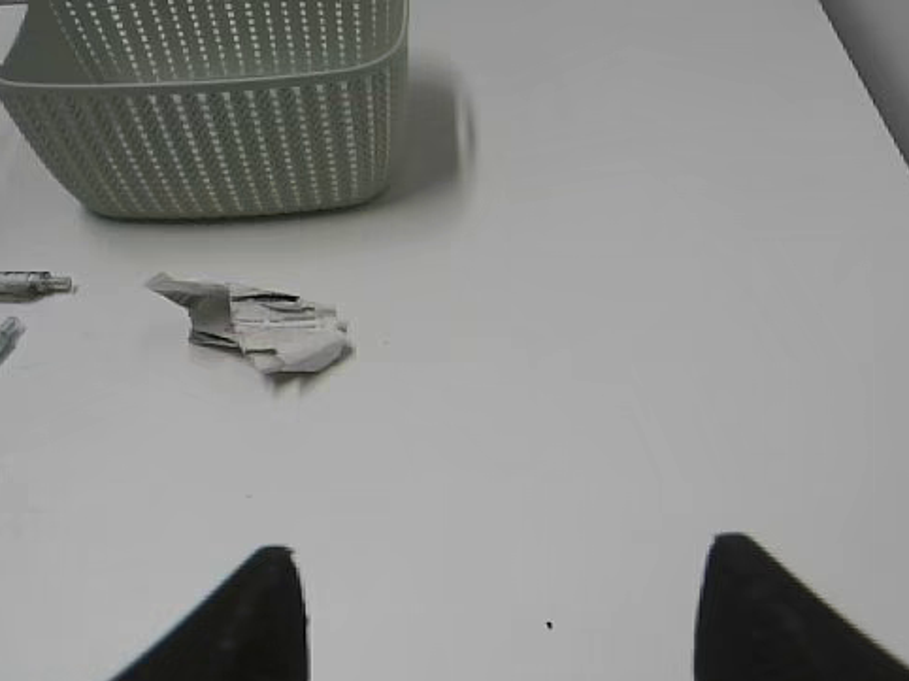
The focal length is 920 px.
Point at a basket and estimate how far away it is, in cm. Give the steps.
Position in the image: (165, 108)
Endpoints: (8, 109), (400, 109)
Apparent span = 400 - 8 = 392 px
Physical span: about 18.6 cm
Distance = focal length * physical span / apparent span = 920 * 18.6 / 392 = 43.7 cm
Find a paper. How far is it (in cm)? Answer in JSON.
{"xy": [291, 334], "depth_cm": 43.9}
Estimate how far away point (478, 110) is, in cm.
56.8
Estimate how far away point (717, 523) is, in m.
0.384
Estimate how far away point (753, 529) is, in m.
0.382
